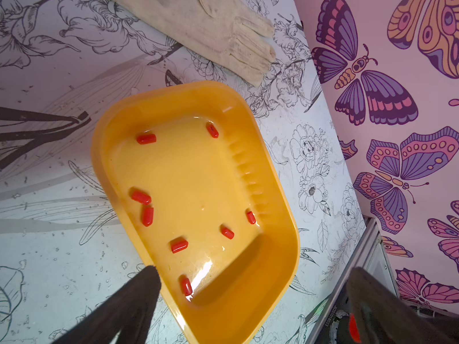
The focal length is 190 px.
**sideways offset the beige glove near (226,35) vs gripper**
Left by 4.3 centimetres

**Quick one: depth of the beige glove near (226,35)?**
30.2 centimetres

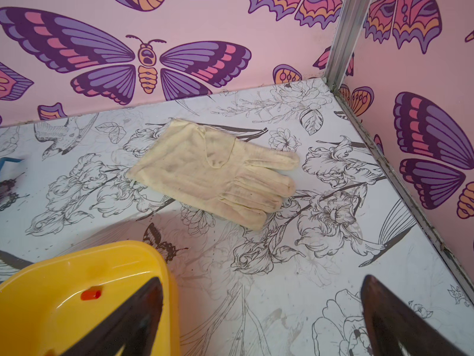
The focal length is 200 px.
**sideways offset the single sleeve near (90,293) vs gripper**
Left by 19.1 centimetres

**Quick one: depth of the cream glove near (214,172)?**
31.8 centimetres

